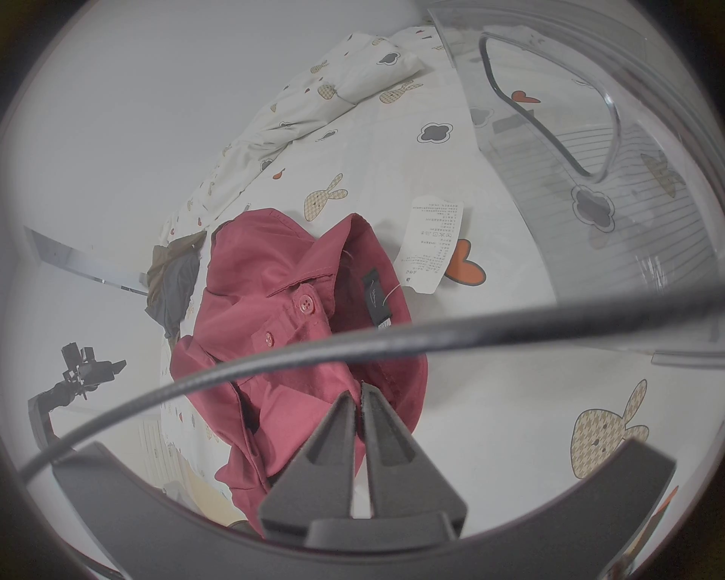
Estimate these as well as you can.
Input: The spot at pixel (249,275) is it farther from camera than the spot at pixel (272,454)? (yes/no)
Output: yes
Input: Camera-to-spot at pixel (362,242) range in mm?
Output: 167 millimetres
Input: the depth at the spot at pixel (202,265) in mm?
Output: 547 millimetres
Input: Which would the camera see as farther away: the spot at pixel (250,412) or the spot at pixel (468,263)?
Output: the spot at pixel (250,412)
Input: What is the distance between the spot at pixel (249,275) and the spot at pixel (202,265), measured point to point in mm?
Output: 516 millimetres
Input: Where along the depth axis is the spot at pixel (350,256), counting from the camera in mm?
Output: 167 millimetres
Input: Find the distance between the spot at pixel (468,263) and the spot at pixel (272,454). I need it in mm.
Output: 267 millimetres
